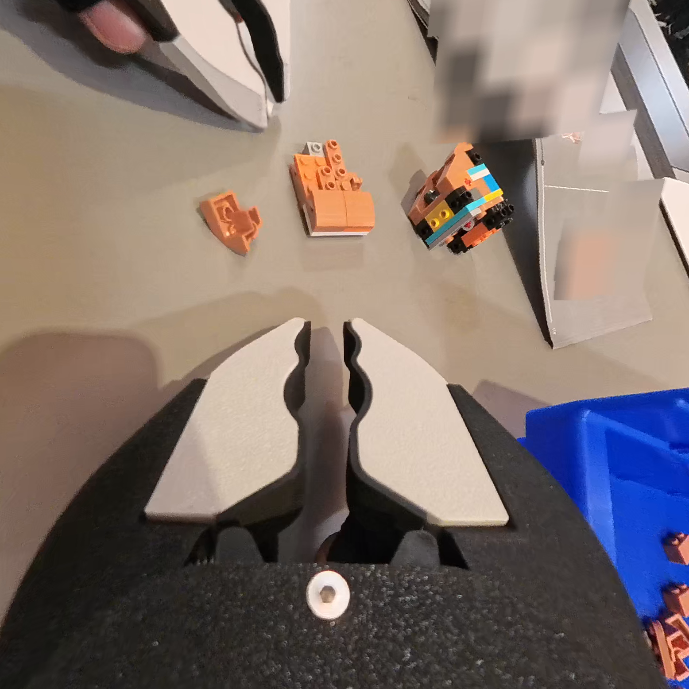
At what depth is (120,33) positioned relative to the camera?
5.10 inches

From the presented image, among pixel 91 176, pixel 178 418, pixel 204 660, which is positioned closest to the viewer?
pixel 204 660

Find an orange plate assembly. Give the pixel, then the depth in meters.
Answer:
[333,196], 0.166 meters

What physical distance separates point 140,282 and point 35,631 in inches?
4.48

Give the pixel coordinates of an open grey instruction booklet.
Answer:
[584, 288]

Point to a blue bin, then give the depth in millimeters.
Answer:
[639,472], 198 millimeters

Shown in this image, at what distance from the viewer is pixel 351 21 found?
0.765 feet

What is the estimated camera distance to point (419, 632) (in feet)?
0.154

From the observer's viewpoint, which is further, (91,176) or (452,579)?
(91,176)

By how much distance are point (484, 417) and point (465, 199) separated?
129 mm

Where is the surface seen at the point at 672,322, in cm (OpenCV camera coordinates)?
(26.4, -1.8, 30.2)

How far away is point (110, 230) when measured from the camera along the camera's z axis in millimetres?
134

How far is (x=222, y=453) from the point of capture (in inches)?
2.89

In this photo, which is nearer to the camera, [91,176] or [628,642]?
[628,642]

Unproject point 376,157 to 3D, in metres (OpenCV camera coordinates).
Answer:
(0.017, -0.109, 0.208)

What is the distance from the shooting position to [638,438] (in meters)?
0.151

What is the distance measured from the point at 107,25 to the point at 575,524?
0.208 meters

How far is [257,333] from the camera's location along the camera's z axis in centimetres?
14.9

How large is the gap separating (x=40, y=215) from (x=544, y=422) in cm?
21.2

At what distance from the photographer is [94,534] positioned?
5.8 cm

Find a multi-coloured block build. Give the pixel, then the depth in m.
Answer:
[458,201], 0.178 m
